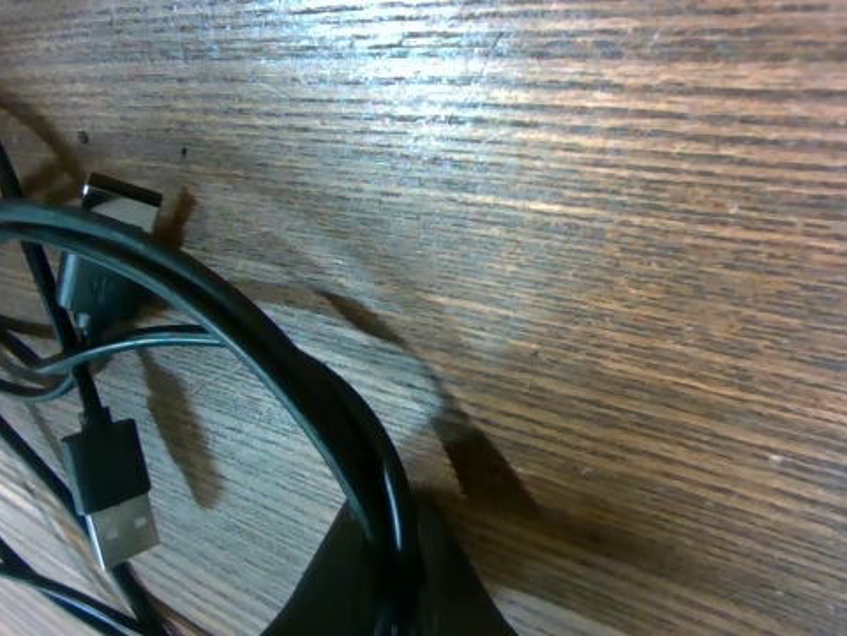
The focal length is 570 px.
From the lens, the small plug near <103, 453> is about 12 cm away.
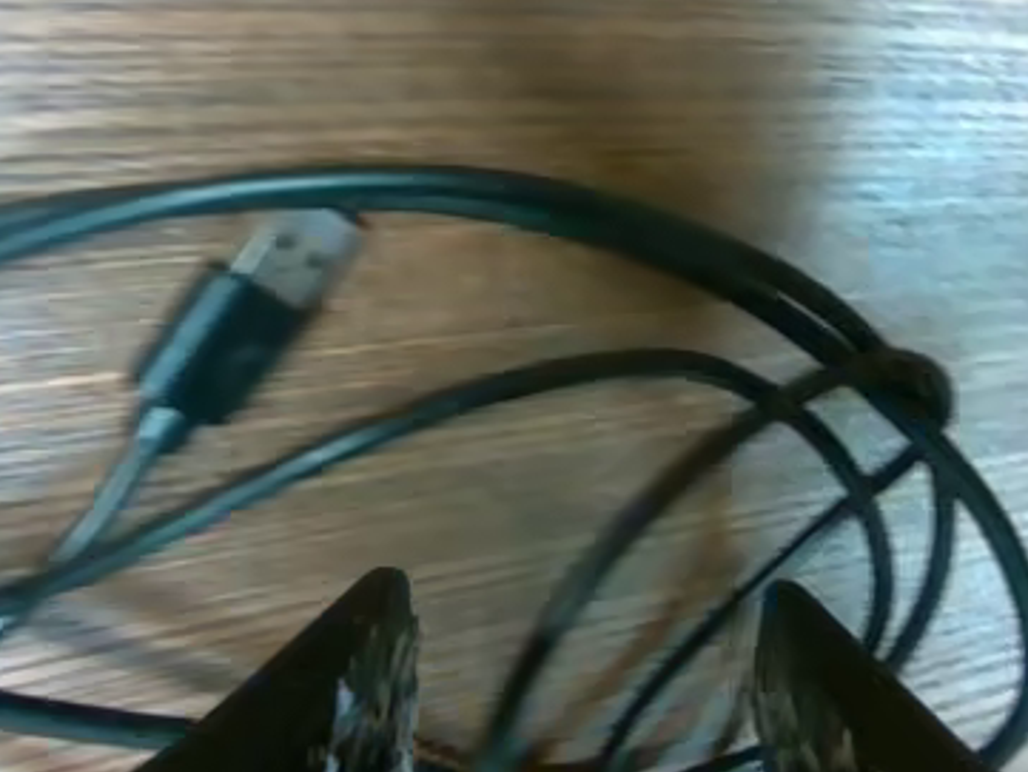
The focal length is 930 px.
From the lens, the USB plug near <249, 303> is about 11 cm away.
